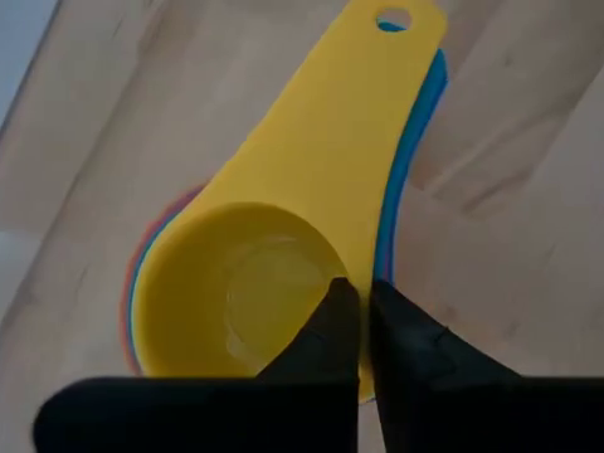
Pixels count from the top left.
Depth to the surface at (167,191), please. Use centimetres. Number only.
19.1

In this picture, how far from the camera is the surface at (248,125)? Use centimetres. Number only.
18.0

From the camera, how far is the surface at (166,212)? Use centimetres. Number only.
19.1

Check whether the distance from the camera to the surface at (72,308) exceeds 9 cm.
Yes.

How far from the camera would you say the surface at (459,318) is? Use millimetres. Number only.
156

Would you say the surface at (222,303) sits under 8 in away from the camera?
Yes.

